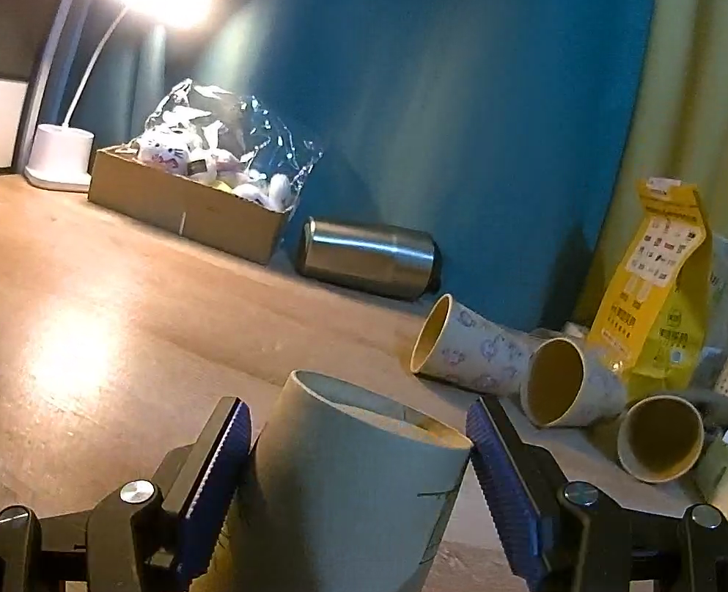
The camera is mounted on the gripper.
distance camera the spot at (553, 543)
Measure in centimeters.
6.9 centimeters
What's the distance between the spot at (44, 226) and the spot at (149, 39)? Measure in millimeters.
317 millimeters
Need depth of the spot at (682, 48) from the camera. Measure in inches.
19.3 inches
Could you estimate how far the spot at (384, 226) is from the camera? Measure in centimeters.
55.2 centimeters
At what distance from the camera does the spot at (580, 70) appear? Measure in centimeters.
54.0 centimeters
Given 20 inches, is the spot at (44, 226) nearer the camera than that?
yes
